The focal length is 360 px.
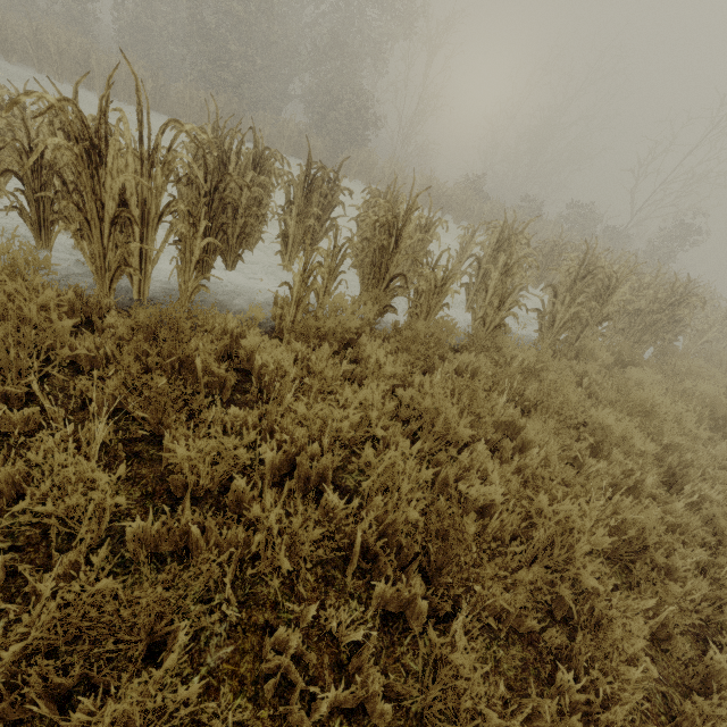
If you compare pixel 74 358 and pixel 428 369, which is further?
pixel 428 369

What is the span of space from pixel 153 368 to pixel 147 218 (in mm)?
1853

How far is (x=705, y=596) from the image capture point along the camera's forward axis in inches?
111

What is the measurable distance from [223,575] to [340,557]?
2.31 ft

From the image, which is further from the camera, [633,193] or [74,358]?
[633,193]

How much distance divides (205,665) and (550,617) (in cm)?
217

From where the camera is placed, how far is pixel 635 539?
296cm

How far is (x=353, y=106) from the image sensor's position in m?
20.5

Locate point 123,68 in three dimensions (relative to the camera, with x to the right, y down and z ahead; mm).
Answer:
(-10627, -13038, 16078)

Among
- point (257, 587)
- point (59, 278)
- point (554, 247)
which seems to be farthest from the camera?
point (554, 247)

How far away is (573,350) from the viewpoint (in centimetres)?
623

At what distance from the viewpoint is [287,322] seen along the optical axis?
4012 mm

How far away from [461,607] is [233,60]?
78.4 ft

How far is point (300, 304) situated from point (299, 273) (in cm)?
37

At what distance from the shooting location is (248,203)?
5539 mm

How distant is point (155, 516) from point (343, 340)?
2954 millimetres

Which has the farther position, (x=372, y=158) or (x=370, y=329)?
(x=372, y=158)

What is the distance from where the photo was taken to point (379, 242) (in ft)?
15.8

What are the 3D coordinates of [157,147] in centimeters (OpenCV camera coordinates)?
(-194, -203, 342)

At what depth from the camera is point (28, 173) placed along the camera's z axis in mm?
3883

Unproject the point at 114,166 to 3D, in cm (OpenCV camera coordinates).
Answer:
(-217, -172, 317)

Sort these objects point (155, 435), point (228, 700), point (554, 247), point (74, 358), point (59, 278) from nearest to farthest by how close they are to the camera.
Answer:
point (228, 700)
point (155, 435)
point (74, 358)
point (59, 278)
point (554, 247)
